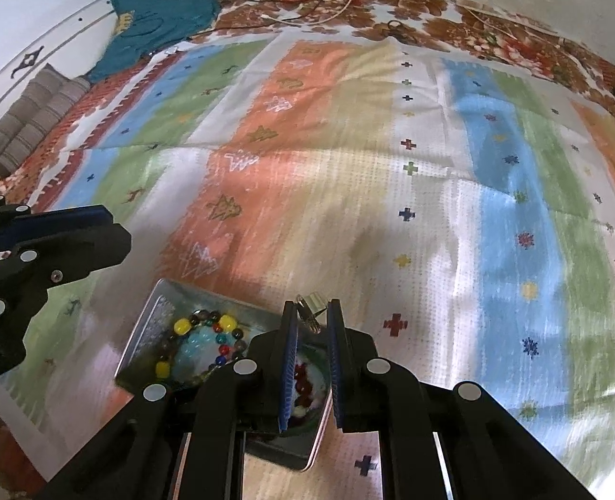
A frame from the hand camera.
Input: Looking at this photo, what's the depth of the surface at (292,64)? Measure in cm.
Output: 45.7
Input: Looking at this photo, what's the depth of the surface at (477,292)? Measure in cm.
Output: 23.5
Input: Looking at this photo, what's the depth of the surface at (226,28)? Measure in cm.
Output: 62.9
